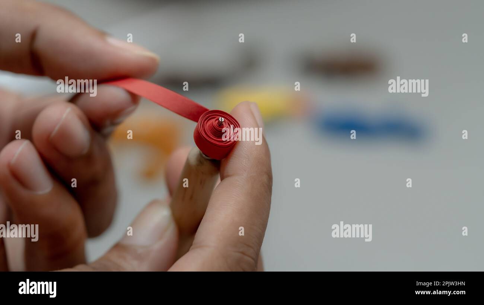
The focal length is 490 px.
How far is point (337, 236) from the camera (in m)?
0.250
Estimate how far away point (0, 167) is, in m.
0.188
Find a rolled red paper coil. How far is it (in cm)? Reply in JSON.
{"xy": [190, 112], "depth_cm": 17.9}
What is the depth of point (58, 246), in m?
0.204
